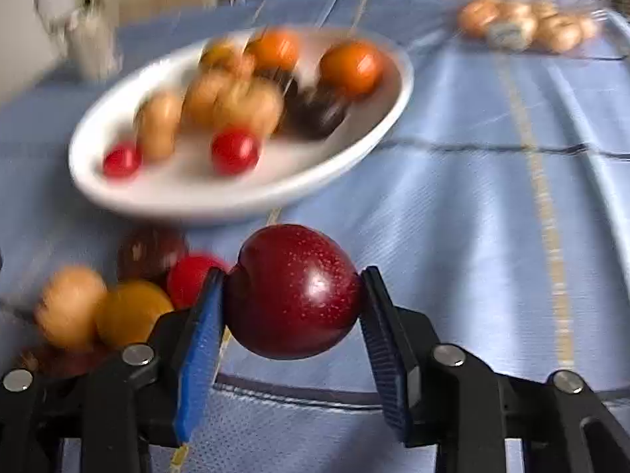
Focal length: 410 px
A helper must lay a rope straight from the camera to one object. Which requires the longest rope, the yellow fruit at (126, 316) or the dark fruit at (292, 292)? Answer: The yellow fruit
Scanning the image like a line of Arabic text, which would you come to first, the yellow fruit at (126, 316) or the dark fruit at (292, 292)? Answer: The dark fruit
